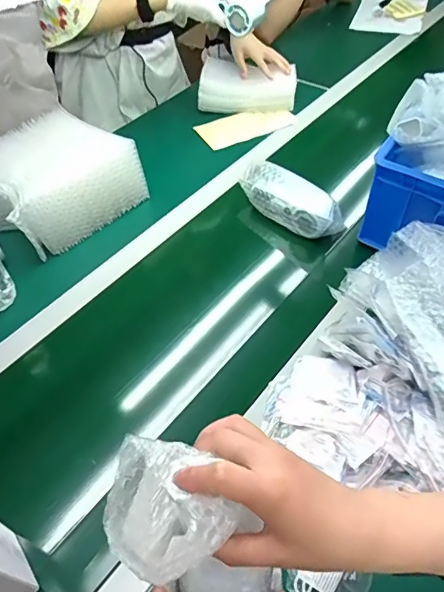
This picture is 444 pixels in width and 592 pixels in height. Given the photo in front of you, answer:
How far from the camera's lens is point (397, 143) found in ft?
2.282

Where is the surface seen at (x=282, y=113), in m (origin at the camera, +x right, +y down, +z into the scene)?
(0.138, -0.417, 1.082)

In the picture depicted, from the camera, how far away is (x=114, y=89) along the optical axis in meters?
1.042

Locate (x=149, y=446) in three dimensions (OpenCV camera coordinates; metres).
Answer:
(-0.046, 0.096, 0.304)

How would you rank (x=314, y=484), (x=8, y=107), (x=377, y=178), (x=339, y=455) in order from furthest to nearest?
1. (x=8, y=107)
2. (x=377, y=178)
3. (x=339, y=455)
4. (x=314, y=484)

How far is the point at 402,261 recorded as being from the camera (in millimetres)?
640

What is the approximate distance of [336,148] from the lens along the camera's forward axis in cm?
173.6

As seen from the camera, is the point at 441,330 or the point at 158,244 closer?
the point at 441,330

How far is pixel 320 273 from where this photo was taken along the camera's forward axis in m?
0.851

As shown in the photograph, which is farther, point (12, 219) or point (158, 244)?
point (158, 244)

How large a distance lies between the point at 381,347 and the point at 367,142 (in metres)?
1.247

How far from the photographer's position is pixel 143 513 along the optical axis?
1.025ft

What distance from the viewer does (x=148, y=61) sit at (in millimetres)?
1047

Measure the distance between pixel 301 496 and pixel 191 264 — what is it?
0.992 m

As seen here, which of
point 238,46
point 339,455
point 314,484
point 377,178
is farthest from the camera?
point 238,46

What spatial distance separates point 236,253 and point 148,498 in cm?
92.6

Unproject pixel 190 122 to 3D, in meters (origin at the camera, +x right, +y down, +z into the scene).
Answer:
(-0.073, -0.395, 1.079)

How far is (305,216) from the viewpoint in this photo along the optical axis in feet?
2.572

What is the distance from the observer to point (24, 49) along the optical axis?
5.466 ft

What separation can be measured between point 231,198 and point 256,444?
87.2 centimetres

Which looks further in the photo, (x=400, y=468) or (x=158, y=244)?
(x=158, y=244)

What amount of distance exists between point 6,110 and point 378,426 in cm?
136.8

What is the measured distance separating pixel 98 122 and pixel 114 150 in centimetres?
31.9
